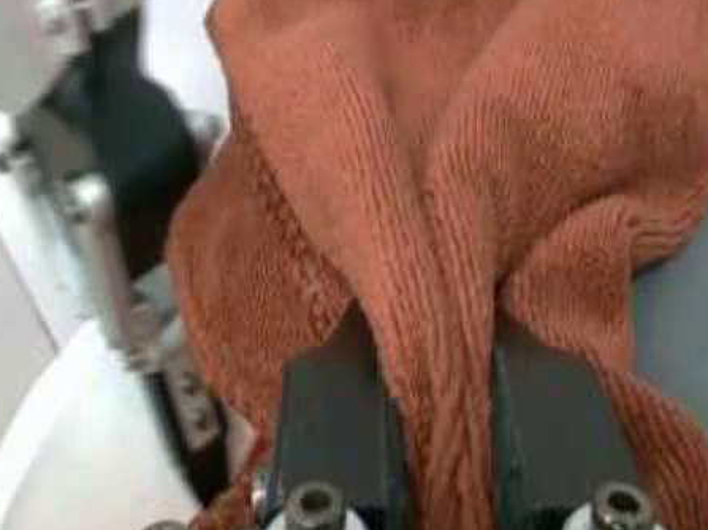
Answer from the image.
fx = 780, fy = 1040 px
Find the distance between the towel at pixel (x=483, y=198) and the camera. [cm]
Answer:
Approximately 12.8 centimeters.
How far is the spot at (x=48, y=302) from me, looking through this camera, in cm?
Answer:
Close to 93.7 centimeters.
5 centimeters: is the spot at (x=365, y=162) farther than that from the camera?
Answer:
yep
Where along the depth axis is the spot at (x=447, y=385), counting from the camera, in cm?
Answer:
Estimated at 11.0 centimeters.
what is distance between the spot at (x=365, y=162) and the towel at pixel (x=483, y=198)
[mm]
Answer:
Looks like 20 millimeters.
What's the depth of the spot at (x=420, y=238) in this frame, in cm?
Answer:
Around 12.1 centimeters.
